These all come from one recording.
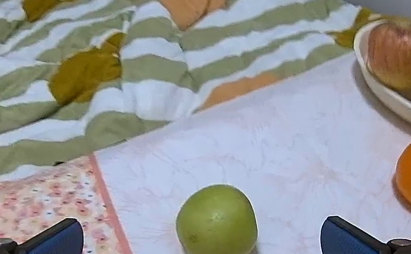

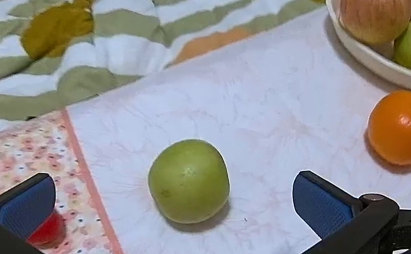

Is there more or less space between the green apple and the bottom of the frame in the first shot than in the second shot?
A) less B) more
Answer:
A) less
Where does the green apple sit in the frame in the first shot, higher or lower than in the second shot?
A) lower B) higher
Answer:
A) lower
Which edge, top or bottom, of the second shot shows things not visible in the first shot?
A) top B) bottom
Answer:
B) bottom
